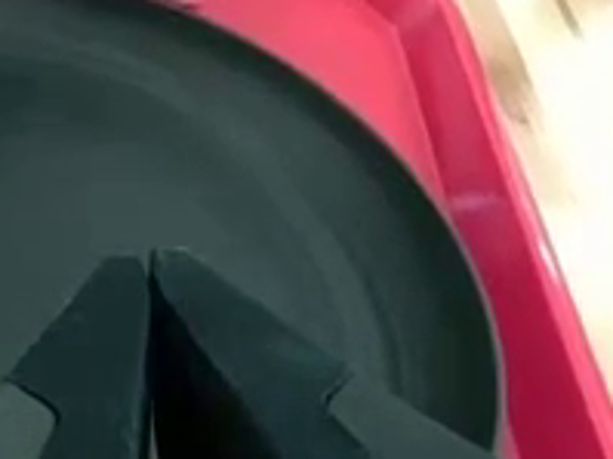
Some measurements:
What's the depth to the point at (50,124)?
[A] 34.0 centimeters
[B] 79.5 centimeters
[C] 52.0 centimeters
[A]
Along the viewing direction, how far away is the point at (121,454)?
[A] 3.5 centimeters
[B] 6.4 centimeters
[B]
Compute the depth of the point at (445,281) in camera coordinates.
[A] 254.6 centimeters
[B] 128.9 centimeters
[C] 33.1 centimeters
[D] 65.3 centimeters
[C]
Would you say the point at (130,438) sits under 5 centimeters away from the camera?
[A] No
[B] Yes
[A]
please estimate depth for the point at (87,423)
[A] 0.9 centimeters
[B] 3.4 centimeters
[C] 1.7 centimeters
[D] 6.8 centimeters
[D]
